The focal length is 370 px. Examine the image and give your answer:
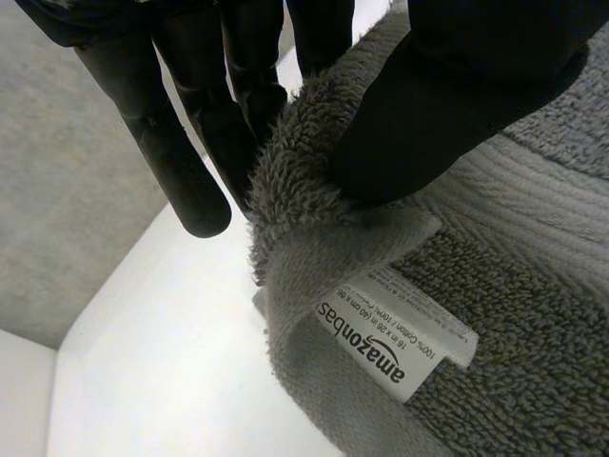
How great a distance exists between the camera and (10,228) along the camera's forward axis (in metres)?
0.519

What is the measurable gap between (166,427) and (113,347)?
191 millimetres

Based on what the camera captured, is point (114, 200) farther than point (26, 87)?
Yes

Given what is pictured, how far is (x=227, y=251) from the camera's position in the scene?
36.3 centimetres

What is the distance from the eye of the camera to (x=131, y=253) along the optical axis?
1.920 feet

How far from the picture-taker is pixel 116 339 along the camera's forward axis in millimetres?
432

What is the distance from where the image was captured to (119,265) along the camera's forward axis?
0.599m

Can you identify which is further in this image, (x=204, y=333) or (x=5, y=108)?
(x=5, y=108)

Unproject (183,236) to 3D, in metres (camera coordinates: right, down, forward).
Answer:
(-0.154, 0.006, 0.471)

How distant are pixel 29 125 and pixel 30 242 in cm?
16.5

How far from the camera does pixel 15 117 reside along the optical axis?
493 mm

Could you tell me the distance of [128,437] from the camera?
0.302 m

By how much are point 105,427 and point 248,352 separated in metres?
0.188

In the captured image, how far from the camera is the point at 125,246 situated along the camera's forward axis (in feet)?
1.965

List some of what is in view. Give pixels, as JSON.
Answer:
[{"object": "white printed label", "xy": [395, 344]}]

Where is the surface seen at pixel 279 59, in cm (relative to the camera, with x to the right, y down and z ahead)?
(-4.5, -30.0, 64.8)

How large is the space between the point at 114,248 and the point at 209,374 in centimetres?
40.0

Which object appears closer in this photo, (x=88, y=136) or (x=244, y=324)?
(x=244, y=324)
